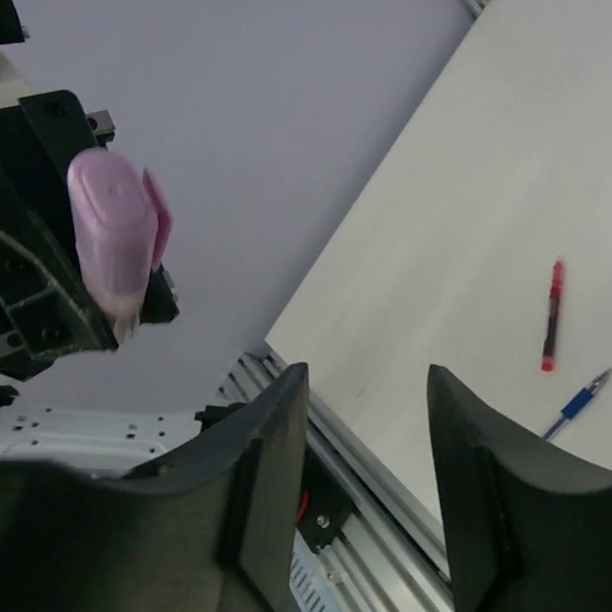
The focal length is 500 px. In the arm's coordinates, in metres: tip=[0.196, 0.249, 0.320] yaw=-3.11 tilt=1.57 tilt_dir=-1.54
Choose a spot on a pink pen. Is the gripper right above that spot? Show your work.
Pink pen: at (120, 213)
Spot straight below the gripper: (367, 376)
Error right in the picture ~ -0.002 m
Error up in the picture ~ 0.005 m
Picture right, in the arm's axes = (cos(yaw), sin(yaw)) = (cos(-3.11), sin(-3.11)) = (-1.000, -0.032)
Picture up, in the arm's axes = (-sin(yaw), cos(yaw)) = (0.032, -1.000)
Move = error right * picture right + error up * picture up = -0.002 * (-1.000, -0.032) + 0.005 * (0.032, -1.000) = (0.002, -0.005) m
Target = tip + move = (0.196, 0.249) + (0.002, -0.005) = (0.198, 0.244) m
Distance to move = sqrt(0.002**2 + (-0.005)**2) = 0.005 m
Lined up (within 0.02 m)? 0.005 < 0.02, so yes
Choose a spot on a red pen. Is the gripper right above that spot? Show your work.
Red pen: at (548, 356)
Spot straight below the gripper: (367, 376)
Error right in the picture ~ -0.044 m, after correcting for the viewing angle (in raw pixels, the point is right of the landing spot)
Error up in the picture ~ 0.179 m
Picture right, in the arm's axes = (cos(yaw), sin(yaw)) = (cos(-3.11), sin(-3.11)) = (-1.000, -0.032)
Picture up, in the arm's axes = (-sin(yaw), cos(yaw)) = (0.032, -1.000)
Move = error right * picture right + error up * picture up = -0.044 * (-1.000, -0.032) + 0.179 * (0.032, -1.000) = (0.050, -0.178) m
Target = tip + move = (0.196, 0.249) + (0.050, -0.178) = (0.246, 0.071) m
Distance to move = sqrt(0.050**2 + (-0.178)**2) = 0.185 m
Lined up (within 0.02 m)? 0.185 >= 0.02, so no
